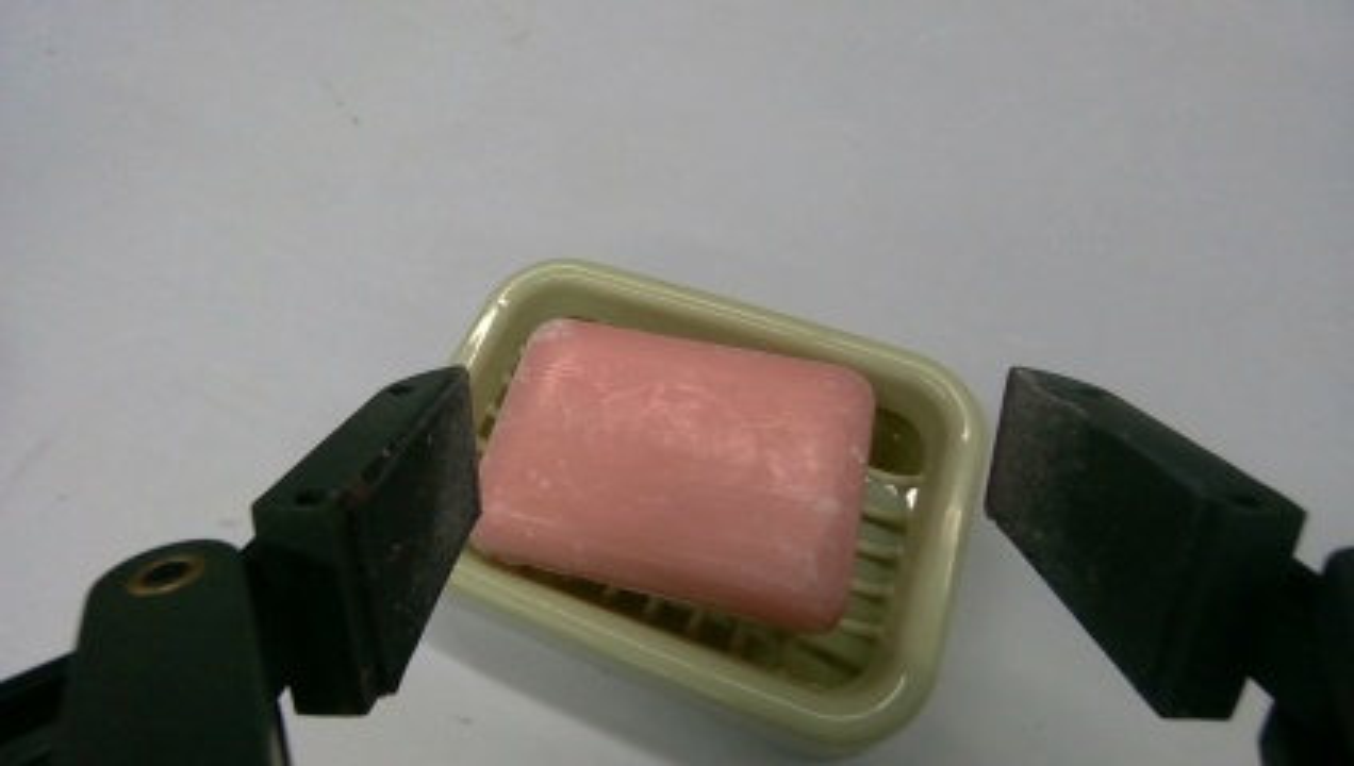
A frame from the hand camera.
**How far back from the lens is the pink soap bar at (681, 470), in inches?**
5 inches

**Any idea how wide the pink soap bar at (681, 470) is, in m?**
0.05 meters

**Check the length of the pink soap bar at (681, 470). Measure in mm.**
75 millimeters

